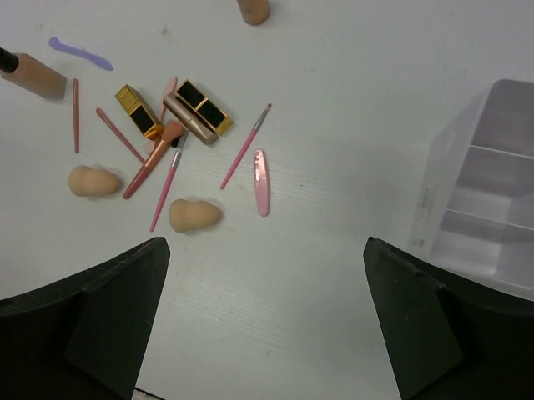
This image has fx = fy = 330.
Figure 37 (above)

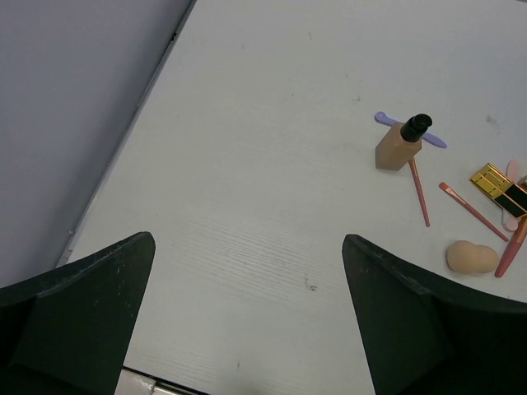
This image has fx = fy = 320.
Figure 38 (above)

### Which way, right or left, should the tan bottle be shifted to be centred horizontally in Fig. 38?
left

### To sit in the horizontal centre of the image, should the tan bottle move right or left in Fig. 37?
right

